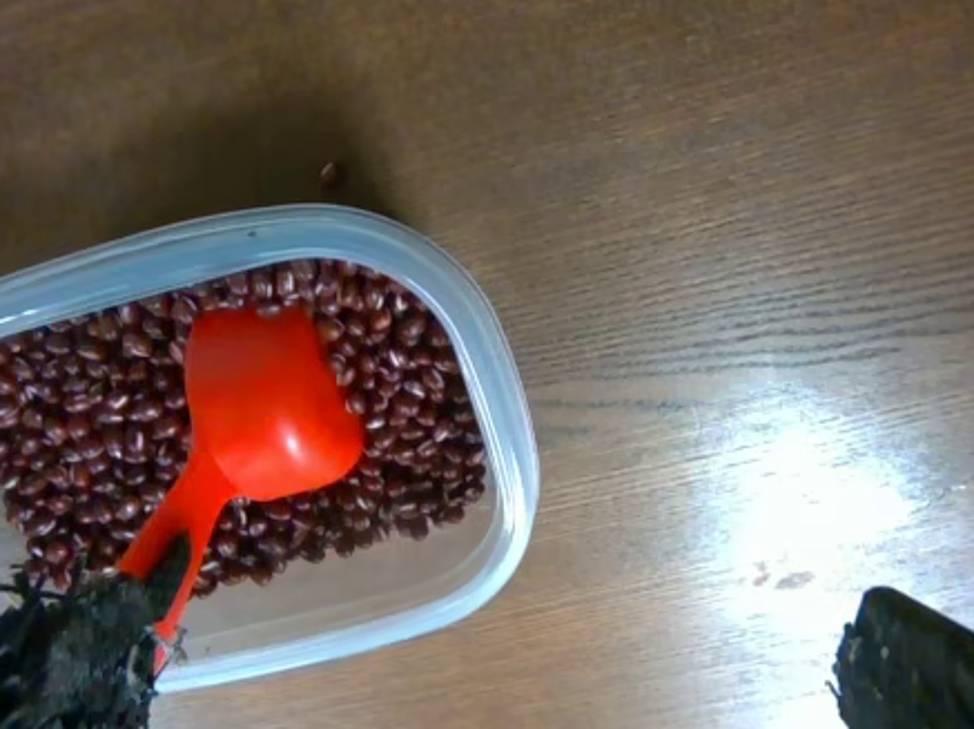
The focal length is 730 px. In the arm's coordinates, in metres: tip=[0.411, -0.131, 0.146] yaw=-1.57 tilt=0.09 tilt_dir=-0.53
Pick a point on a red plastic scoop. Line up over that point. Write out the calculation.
Red plastic scoop: at (275, 424)
Going straight down, the gripper lands at: (495, 385)
Gap right in the image ~ -0.055 m
Gap up in the image ~ -0.015 m
Image right, in the arm's axes = (cos(yaw), sin(yaw)) = (cos(-1.57), sin(-1.57)) = (0.001, -1.000)
Image up, in the arm's axes = (-sin(yaw), cos(yaw)) = (1.000, 0.001)
Move = gap right * image right + gap up * image up = -0.055 * (0.001, -1.000) + (-0.015) * (1.000, 0.001) = (-0.015, 0.055) m
Target = tip + move = (0.411, -0.131) + (-0.015, 0.055) = (0.396, -0.076) m
Length of the move = sqrt((-0.015)**2 + 0.055**2) = 0.057 m
Lined up to begin with (within 0.02 m)? 0.057 >= 0.02, so no
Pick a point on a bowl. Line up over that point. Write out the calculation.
Bowl: at (344, 607)
Going straight down, the gripper lands at: (495, 385)
Gap right in the image ~ -0.043 m
Gap up in the image ~ -0.074 m
Image right, in the arm's axes = (cos(yaw), sin(yaw)) = (cos(-1.57), sin(-1.57)) = (0.001, -1.000)
Image up, in the arm's axes = (-sin(yaw), cos(yaw)) = (1.000, 0.001)
Move = gap right * image right + gap up * image up = -0.043 * (0.001, -1.000) + (-0.074) * (1.000, 0.001) = (-0.074, 0.043) m
Target = tip + move = (0.411, -0.131) + (-0.074, 0.043) = (0.337, -0.088) m
Length of the move = sqrt((-0.074)**2 + 0.043**2) = 0.086 m
Lined up to begin with (within 0.02 m)? 0.086 >= 0.02, so no
